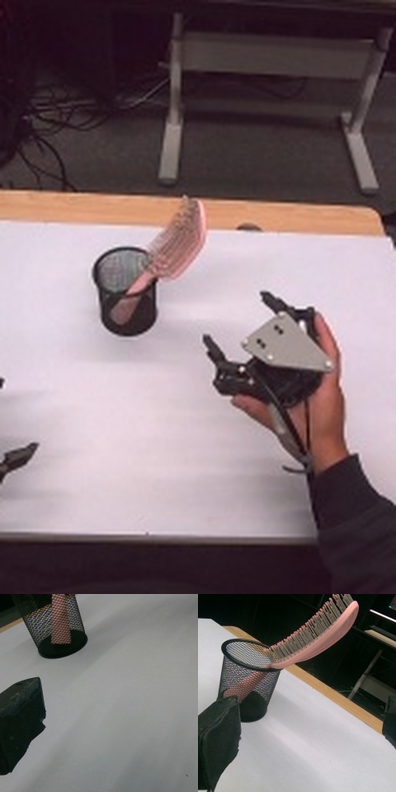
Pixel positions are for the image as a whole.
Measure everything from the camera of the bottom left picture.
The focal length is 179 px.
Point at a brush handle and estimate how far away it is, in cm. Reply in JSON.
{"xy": [60, 619], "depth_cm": 24.9}
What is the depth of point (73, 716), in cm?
18.2
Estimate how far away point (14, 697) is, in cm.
7.2
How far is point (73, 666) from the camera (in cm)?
24.7
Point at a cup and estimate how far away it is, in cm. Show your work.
Pixel: (55, 629)
Endpoints: (27, 628), (79, 613)
Apparent size = sqrt((79 - 27)**2 + (628 - 613)**2) = 54 px
Real size ~ 7.9 cm
Depth = focal length * real size / apparent size = 179 * 7.9 / 54 = 26.2 cm
